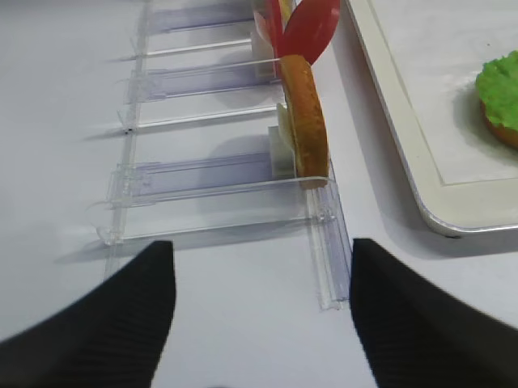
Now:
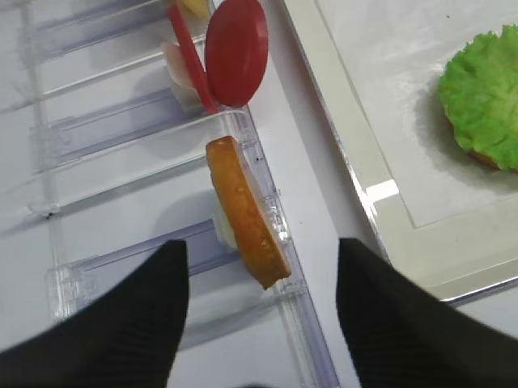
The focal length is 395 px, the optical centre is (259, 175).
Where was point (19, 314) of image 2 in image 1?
[80, 196]
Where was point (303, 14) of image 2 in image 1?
[367, 29]
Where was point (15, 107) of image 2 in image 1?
[122, 59]
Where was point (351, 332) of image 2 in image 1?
on the gripper
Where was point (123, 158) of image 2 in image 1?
[198, 103]
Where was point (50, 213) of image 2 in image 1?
[130, 129]
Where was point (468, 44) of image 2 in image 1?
[503, 57]
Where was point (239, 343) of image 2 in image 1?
[267, 249]
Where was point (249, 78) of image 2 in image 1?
[319, 42]
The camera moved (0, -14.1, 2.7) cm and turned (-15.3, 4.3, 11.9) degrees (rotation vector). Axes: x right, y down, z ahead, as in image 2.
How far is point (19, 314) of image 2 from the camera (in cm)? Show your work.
In image 1: (80, 196)
Lens distortion: small
Corrected for the turn = (80, 196) rotated by (15.3, -4.3, -11.9) degrees = (39, 131)
Disparity in y = 131 − 314 = -183 px
Pixels from centre = 131 − 175 = -44 px
Depth = (focal length × move down − pixels from centre × move ahead) / disparity = (395 × (-14.1) − (-44) × 2.7) / (-183) = (-5569.5 − (-118.8)) / (-183) = -5450.7 / (-183) = 29.8 cm
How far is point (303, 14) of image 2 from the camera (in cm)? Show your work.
In image 1: (367, 29)
Lens distortion: small
Corrected for the turn = (367, 29) rotated by (15.3, -4.3, -11.9) degrees = (302, -123)
Disparity in y = -123 − 14 = -137 px
Pixels from centre = -123 − 175 = -298 px
Depth = (focal length × move down − pixels from centre × move ahead) / disparity = (395 × (-14.1) − (-298) × 2.7) / (-137) = (-5569.5 − (-804.6)) / (-137) = -4764.9 / (-137) = 34.8 cm
